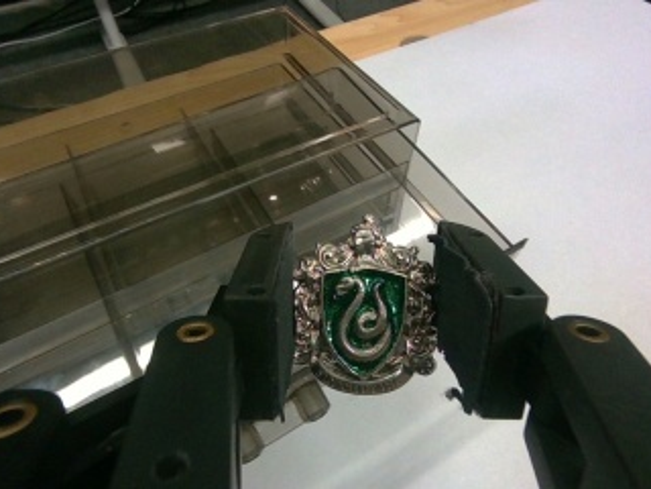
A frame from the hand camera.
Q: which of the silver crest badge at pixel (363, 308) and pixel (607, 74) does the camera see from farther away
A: pixel (607, 74)
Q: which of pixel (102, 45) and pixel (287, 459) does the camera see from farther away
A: pixel (102, 45)
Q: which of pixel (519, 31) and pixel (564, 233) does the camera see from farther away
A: pixel (519, 31)
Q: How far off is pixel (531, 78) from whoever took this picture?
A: about 40.3 cm
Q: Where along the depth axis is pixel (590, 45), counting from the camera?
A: about 43.7 cm
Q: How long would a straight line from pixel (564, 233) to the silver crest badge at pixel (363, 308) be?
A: about 25.2 cm
